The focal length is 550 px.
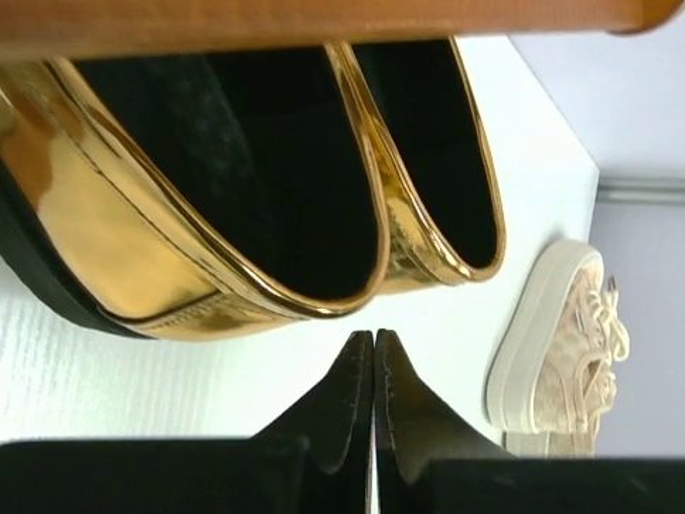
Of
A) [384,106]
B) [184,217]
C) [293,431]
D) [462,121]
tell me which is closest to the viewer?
[293,431]

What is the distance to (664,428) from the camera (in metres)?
0.709

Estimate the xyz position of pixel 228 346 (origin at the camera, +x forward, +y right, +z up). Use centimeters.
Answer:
(27.1, -5.5, -4.3)

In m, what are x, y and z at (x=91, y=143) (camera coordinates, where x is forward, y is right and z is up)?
(0.100, -0.044, 0.020)

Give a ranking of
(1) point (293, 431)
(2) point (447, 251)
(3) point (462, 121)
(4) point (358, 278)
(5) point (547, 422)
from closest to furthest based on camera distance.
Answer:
(1) point (293, 431) < (4) point (358, 278) < (2) point (447, 251) < (3) point (462, 121) < (5) point (547, 422)

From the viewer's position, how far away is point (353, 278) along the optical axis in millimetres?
132

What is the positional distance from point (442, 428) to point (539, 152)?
0.542 meters

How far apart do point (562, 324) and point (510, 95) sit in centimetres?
22.6

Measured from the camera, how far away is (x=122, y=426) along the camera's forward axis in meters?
0.231

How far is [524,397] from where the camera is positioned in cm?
50.5

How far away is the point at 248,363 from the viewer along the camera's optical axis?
0.927 feet

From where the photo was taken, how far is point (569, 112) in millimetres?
607

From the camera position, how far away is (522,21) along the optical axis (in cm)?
12.1

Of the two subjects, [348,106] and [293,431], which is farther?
[348,106]

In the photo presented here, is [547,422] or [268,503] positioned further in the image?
[547,422]

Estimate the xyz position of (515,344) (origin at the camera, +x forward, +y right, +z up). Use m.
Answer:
(0.534, 0.171, -0.086)

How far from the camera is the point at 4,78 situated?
0.099 metres

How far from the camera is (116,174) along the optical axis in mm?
104

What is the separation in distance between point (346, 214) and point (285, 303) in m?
0.037

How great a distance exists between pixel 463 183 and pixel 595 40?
33.1 cm

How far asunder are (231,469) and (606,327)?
58.3cm

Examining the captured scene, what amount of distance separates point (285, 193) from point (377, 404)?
8.3 cm

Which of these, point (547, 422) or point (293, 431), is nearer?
point (293, 431)
